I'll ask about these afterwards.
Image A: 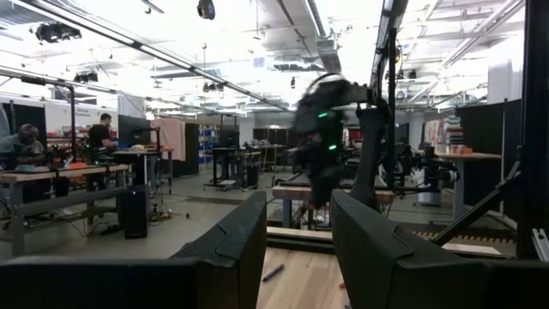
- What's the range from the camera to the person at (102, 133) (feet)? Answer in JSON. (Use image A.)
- {"estimate_ft": 12.3}
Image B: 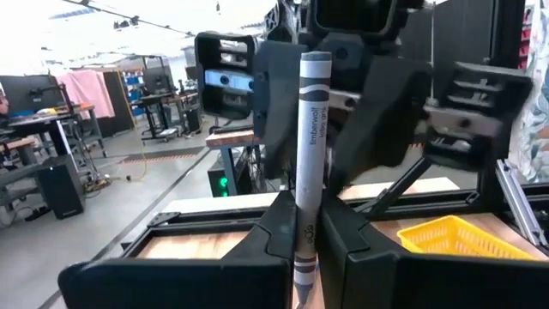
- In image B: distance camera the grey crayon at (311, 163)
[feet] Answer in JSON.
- {"estimate_ft": 0.3}
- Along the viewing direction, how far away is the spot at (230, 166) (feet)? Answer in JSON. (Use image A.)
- {"estimate_ft": 21.0}
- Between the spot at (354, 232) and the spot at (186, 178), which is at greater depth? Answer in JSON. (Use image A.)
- {"estimate": "spot at (186, 178)"}
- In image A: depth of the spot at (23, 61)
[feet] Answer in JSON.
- {"estimate_ft": 15.4}
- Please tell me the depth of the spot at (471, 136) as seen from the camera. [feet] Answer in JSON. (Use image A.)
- {"estimate_ft": 12.6}
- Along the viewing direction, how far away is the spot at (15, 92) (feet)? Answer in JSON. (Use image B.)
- {"estimate_ft": 10.8}
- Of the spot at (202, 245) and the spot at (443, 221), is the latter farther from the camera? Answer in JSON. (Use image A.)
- {"estimate": true}
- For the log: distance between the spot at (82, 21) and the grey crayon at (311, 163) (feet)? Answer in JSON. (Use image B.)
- {"estimate_ft": 19.8}
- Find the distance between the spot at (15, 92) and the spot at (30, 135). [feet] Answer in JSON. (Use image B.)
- {"estimate_ft": 1.8}
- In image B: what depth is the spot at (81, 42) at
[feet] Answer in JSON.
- {"estimate_ft": 15.5}
